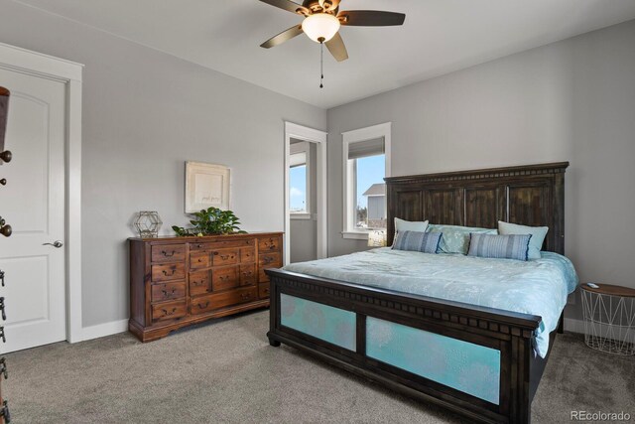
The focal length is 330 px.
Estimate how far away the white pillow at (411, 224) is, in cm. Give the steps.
Endpoints: (394, 224), (428, 224)
Physical span: about 42.0 cm
Apparent span = 428 - 394 = 34 px
Depth = focal length * physical span / apparent span = 330 * 42.0 / 34 = 407.6 cm
